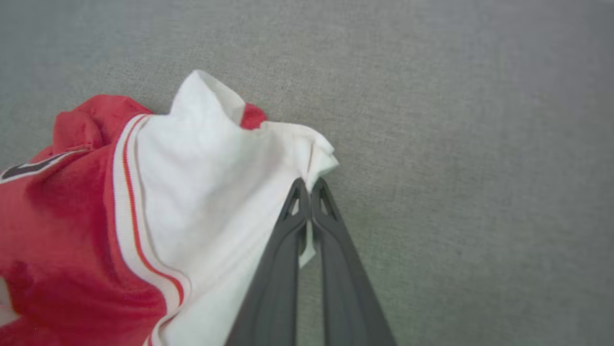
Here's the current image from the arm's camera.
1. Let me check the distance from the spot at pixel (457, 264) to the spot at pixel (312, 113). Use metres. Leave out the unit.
0.137
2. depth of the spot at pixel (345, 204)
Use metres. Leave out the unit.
0.153
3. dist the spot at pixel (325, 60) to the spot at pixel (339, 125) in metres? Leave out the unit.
0.060
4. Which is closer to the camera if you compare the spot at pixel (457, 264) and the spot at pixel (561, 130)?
spot at pixel (457, 264)
